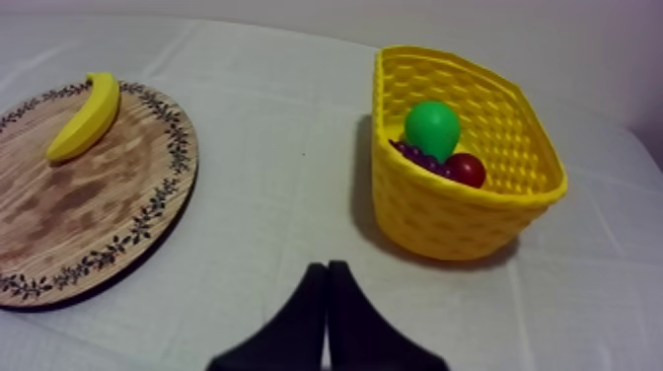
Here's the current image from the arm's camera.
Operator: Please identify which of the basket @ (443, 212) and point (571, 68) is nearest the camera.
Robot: The basket @ (443, 212).
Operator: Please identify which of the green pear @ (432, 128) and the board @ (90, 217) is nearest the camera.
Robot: The board.
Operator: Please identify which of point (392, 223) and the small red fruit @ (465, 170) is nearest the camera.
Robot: Point (392, 223).
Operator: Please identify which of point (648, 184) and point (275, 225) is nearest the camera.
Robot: Point (275, 225).
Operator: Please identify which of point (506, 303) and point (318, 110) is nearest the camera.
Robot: Point (506, 303).
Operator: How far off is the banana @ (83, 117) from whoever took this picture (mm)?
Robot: 321 mm.
